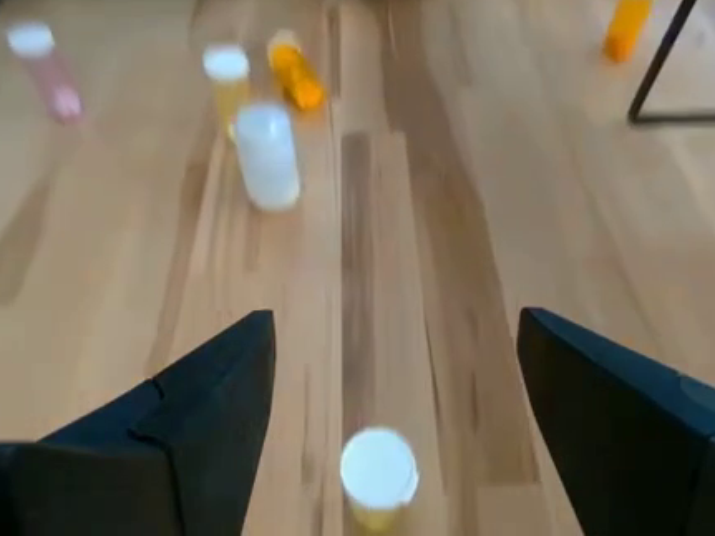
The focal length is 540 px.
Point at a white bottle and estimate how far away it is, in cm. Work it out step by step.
Location: (264, 123)
Edge pixels: (238, 162), (294, 152)
Apparent size = √((294 − 238)² + (162 − 152)²) = 57 px
True size ≈ 3.2 cm
Depth = focal length × true size / apparent size = 540 × 3.2 / 57 = 30.3 cm
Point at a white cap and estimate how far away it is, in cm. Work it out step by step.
Location: (228, 68)
Edge pixels: (203, 63), (248, 63)
Apparent size = 248 − 203 = 45 px
True size ≈ 2.7 cm
Depth = focal length × true size / apparent size = 540 × 2.7 / 45 = 32.4 cm
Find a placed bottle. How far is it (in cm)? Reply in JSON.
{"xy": [294, 72], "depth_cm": 39.6}
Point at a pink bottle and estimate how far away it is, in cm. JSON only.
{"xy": [32, 40], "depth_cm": 34.8}
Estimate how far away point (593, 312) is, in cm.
28.9
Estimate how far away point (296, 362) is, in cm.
27.4
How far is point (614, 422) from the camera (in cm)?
7.3
